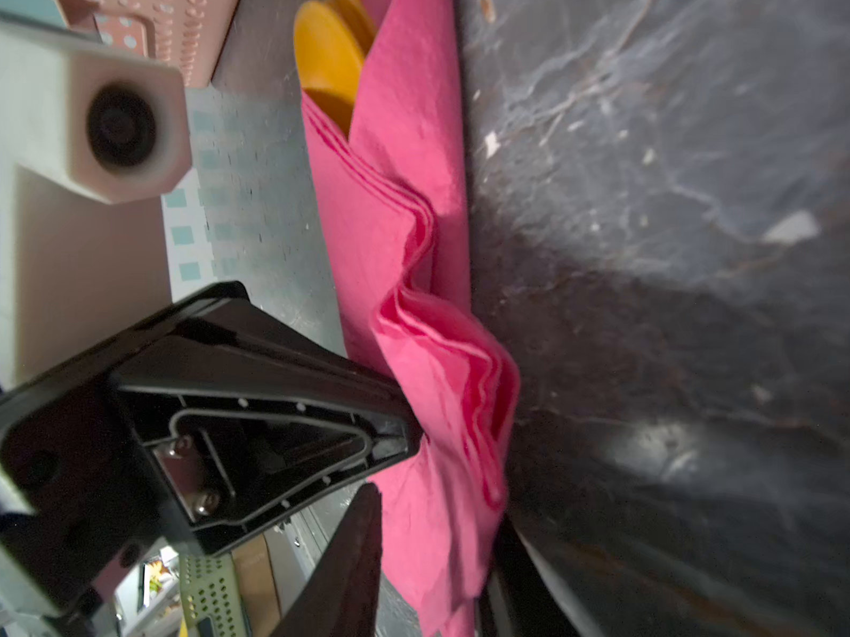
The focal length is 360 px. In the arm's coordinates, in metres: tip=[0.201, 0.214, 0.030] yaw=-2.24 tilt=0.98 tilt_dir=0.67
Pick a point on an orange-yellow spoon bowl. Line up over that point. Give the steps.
Orange-yellow spoon bowl: pixel (328, 59)
Spot straight below the gripper: (437, 500)
Offset right in the picture ≈ -0.036 m
Offset up in the picture ≈ 0.105 m
Picture right, in the arm's axes = (cos(yaw), sin(yaw)) = (cos(-2.24), sin(-2.24)) = (-0.620, -0.784)
Picture up, in the arm's axes = (-sin(yaw), cos(yaw)) = (0.784, -0.620)
Move = offset right * picture right + offset up * picture up = -0.036 * (-0.620, -0.784) + 0.105 * (0.784, -0.620) = (0.105, -0.037) m
Target = tip + move = (0.201, 0.214) + (0.105, -0.037) = (0.306, 0.177) m
Length of the move = sqrt(0.105^2 + (-0.037)^2) = 0.111 m
Lined up already (within 0.02 m)? 0.111 >= 0.02, so no
